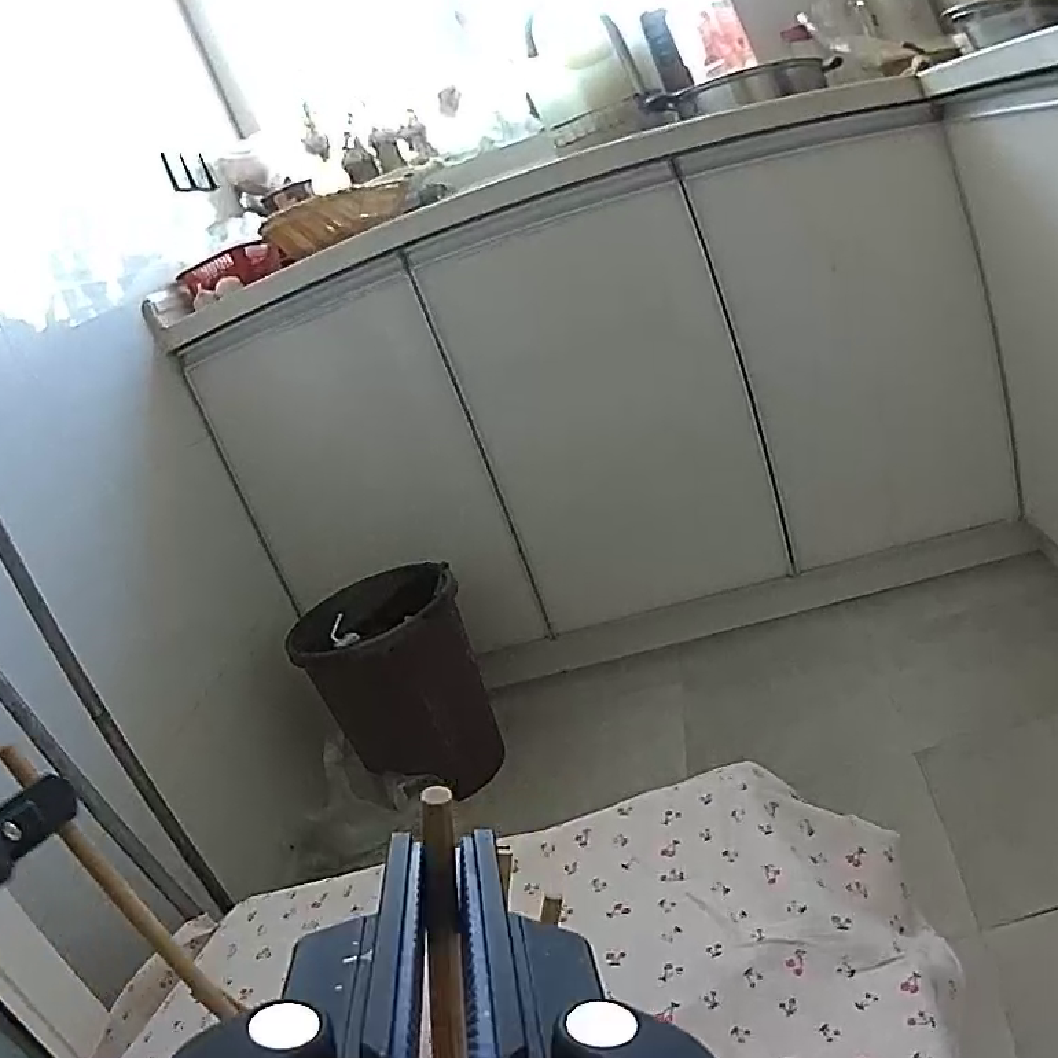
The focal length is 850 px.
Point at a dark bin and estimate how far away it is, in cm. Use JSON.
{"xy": [385, 647], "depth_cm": 108.2}
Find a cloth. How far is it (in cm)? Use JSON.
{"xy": [744, 914], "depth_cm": 50.8}
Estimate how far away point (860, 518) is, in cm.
116.0
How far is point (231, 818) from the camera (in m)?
1.107
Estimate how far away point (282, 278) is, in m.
1.118
